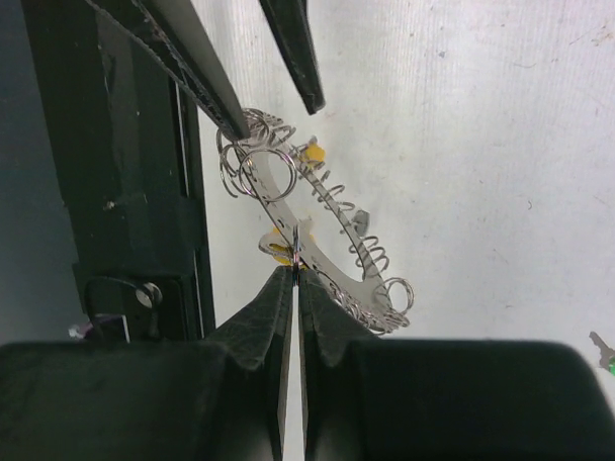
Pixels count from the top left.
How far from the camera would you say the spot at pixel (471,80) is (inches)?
13.5 inches
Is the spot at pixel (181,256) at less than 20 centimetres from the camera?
no
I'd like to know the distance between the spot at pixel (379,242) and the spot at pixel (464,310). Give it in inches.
4.6 inches
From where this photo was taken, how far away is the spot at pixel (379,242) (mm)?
400 millimetres
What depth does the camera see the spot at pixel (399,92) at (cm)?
35.2 centimetres
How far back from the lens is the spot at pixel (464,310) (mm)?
415 millimetres
